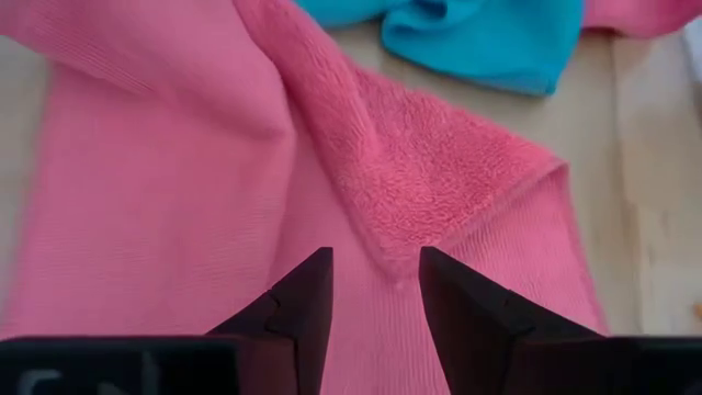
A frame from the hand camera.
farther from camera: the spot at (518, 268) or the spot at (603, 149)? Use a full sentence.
Between the spot at (518, 268) and the spot at (603, 149), the object deeper in the scene is the spot at (603, 149).
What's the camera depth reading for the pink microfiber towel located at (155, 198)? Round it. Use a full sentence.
The pink microfiber towel located at (155, 198) lies at roughly 14 centimetres from the camera.
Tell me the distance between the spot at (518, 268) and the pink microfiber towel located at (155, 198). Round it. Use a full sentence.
The real-world distance between the spot at (518, 268) and the pink microfiber towel located at (155, 198) is approximately 15 centimetres.
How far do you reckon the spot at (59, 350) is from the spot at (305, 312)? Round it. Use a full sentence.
A straight line from the spot at (59, 350) to the spot at (305, 312) would be 4 centimetres long.
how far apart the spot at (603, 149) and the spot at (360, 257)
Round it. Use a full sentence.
In the real scene, the spot at (603, 149) and the spot at (360, 257) are separated by 15 centimetres, point to point.
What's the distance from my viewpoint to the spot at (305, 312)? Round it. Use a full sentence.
The distance from the camera to the spot at (305, 312) is 7 centimetres.
